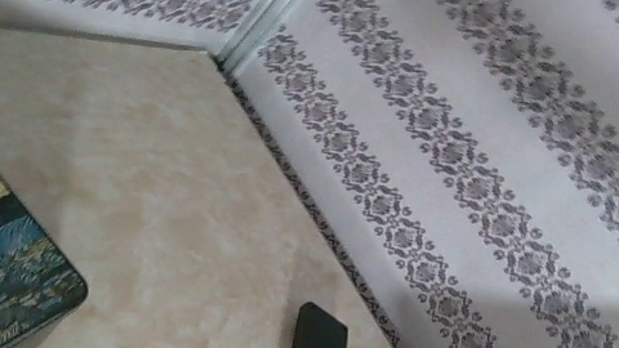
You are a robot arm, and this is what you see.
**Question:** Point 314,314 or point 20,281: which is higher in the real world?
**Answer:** point 20,281

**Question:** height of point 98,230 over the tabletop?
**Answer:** 0.000 meters

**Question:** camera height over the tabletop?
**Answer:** 0.409 meters

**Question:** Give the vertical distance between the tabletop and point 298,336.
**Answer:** 0.016 meters

